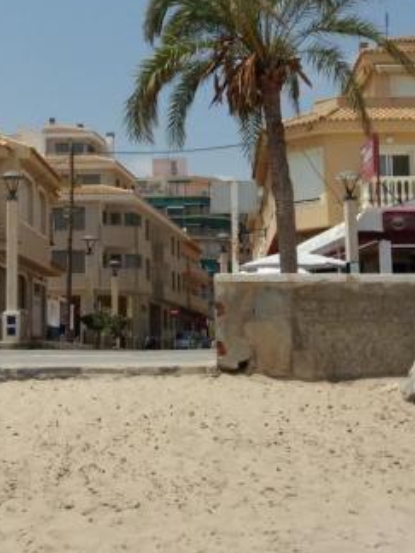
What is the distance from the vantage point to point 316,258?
86.7ft

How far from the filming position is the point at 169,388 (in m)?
9.08

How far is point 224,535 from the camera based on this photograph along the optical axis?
219 inches

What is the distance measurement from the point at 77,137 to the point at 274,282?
69237 mm

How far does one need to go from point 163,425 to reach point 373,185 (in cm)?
2459

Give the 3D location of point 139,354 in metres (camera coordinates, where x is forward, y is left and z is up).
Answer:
(17.34, 1.12, -1.27)

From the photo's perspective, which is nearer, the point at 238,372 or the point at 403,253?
the point at 238,372

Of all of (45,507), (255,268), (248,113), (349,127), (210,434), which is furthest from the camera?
(349,127)

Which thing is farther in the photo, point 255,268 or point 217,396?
point 255,268

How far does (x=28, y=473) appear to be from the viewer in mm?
6582

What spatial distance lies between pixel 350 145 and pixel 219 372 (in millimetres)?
27064

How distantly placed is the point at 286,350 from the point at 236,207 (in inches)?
683

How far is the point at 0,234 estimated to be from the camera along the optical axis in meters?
36.5

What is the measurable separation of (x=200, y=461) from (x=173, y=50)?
540 inches

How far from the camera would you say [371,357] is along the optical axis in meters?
9.92

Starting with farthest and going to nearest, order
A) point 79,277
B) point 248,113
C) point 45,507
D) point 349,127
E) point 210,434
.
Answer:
1. point 79,277
2. point 349,127
3. point 248,113
4. point 210,434
5. point 45,507

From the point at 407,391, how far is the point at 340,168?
2776 cm

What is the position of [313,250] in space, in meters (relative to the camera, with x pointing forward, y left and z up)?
(33.61, -3.28, 0.85)

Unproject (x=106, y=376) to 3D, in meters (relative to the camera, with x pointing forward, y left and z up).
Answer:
(10.33, 0.99, -0.97)

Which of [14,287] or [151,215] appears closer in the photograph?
[14,287]

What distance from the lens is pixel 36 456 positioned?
6.91m

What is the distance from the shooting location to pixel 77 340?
45469mm

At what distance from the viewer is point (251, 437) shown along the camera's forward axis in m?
7.48
